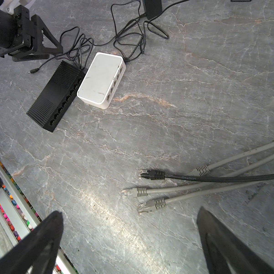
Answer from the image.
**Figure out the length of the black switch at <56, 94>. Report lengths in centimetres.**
Estimated 14.0cm.

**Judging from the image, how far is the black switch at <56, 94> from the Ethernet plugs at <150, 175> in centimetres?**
roughly 25.1cm

